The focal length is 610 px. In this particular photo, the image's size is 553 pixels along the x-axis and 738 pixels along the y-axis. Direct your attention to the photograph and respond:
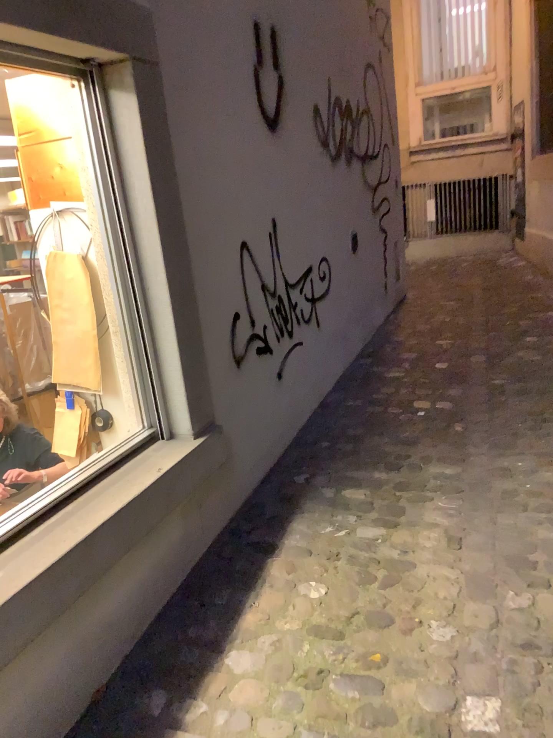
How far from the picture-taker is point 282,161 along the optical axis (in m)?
2.78

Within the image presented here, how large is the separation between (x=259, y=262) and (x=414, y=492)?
1.12 meters

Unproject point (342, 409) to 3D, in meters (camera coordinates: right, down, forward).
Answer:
(0.34, 0.24, 3.05)

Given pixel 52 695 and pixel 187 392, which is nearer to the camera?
pixel 52 695

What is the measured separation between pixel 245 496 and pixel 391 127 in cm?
361

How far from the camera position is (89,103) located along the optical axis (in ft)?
5.82

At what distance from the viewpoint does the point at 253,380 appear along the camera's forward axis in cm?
251

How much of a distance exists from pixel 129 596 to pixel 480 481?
1329mm

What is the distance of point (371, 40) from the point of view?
4.34 metres

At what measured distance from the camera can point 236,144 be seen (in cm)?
236

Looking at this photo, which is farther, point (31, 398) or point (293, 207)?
point (293, 207)

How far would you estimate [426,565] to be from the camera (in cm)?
190

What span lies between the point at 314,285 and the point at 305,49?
1.17 m

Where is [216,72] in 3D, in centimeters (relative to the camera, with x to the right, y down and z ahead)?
(-21, -104, 220)

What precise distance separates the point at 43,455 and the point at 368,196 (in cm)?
316

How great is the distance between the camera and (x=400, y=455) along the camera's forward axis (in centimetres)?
256

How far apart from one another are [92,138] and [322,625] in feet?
5.09

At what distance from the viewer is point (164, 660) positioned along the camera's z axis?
1658mm

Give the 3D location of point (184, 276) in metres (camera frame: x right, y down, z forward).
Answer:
(-0.29, -0.27, 1.98)

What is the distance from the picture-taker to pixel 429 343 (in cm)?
388

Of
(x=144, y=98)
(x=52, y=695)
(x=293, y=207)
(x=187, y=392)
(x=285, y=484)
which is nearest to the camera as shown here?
(x=52, y=695)

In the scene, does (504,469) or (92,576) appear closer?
(92,576)

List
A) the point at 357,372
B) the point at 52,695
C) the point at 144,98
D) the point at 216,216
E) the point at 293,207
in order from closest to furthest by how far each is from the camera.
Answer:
the point at 52,695 → the point at 144,98 → the point at 216,216 → the point at 293,207 → the point at 357,372
